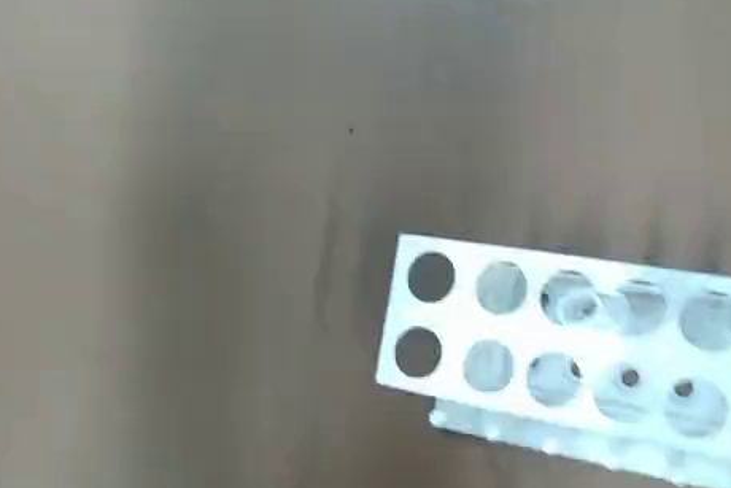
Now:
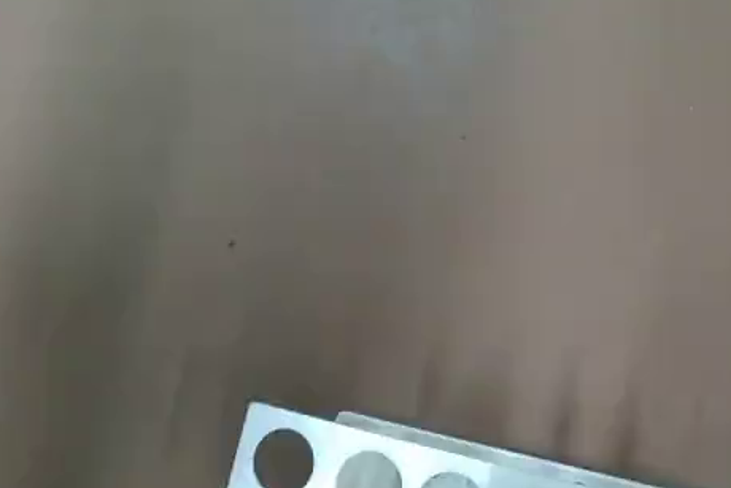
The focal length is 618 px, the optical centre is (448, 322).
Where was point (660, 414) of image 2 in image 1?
out of view
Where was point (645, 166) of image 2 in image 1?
[724, 14]
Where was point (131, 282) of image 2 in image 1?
[272, 170]
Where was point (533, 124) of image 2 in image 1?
out of view
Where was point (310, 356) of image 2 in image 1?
[430, 217]
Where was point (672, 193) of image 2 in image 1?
out of view
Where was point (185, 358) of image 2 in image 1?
[324, 229]
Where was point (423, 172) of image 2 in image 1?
[516, 45]
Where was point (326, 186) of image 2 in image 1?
[430, 68]
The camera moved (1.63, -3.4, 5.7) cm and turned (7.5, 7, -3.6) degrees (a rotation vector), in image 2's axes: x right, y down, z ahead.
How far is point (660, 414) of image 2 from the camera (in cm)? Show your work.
Match in image 1: out of view, so can't triangulate
Estimated depth ≈ 28.0 cm
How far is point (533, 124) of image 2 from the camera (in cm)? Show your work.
Match in image 1: out of view, so can't triangulate
Estimated depth ≈ 31.5 cm
